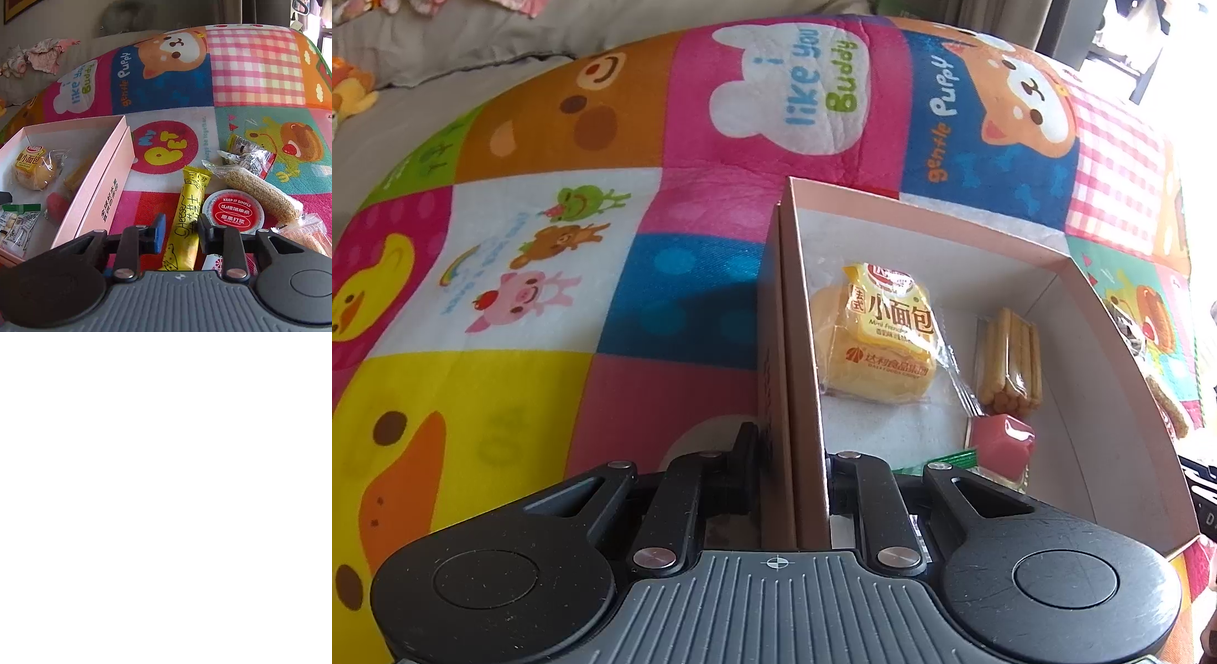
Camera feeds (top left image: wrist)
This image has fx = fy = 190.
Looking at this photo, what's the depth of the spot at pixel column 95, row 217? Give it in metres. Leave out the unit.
0.152
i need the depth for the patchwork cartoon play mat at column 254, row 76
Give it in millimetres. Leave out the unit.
304
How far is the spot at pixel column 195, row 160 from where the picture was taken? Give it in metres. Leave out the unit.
0.260
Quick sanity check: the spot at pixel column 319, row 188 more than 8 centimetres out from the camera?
Yep
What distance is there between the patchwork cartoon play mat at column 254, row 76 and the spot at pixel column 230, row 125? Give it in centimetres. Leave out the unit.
11.8
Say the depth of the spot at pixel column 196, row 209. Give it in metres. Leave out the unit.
0.136
